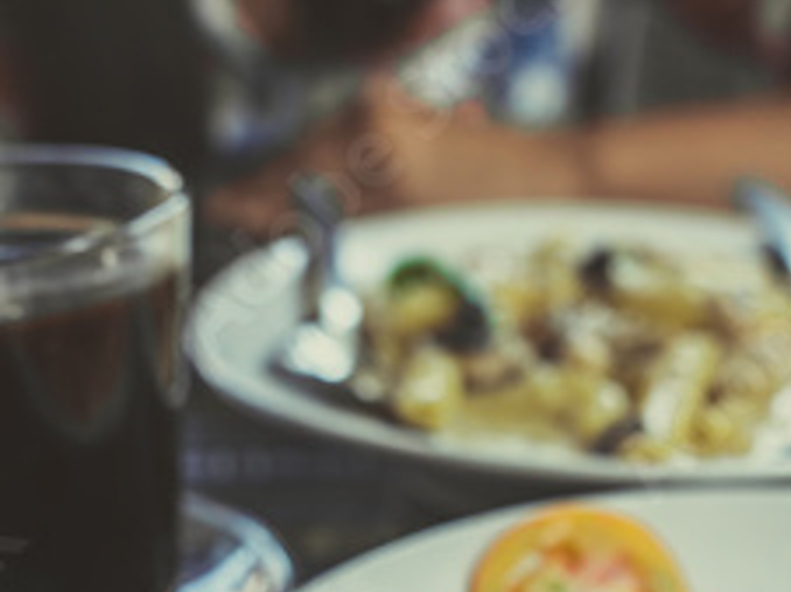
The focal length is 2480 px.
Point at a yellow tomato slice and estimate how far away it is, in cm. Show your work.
Pixel: (579, 583)
Edge pixels: (474, 583), (687, 586)
Span in the image = √((687 - 474)² + (586 - 583)²) = 213 px
Actual span ≈ 5.2 cm
Distance = focal length × actual span / span in the image = 2480 × 5.2 / 213 = 60.5 cm
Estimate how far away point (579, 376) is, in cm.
71.1
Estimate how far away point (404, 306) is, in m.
0.73
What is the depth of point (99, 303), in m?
0.57
